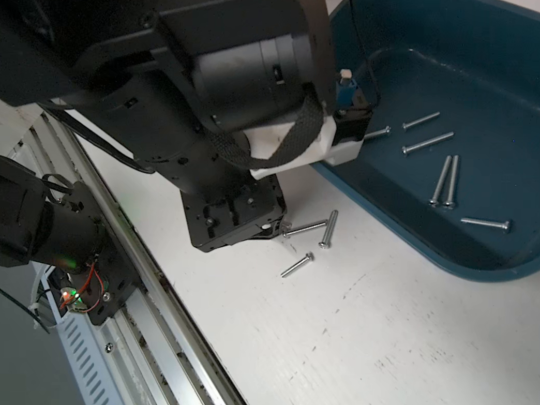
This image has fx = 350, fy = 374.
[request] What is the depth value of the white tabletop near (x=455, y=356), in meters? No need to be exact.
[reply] About 0.23 m from the camera.
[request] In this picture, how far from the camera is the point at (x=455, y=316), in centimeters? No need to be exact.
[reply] About 24 cm from the camera.
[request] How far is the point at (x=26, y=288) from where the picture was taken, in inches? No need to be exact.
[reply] Approximately 20 in.
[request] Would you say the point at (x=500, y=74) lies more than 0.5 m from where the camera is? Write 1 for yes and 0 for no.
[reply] 0
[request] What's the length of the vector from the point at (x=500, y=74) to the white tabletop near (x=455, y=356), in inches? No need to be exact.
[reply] It comes to 8 in.
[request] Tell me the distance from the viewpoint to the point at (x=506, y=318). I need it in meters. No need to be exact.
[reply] Around 0.22 m.
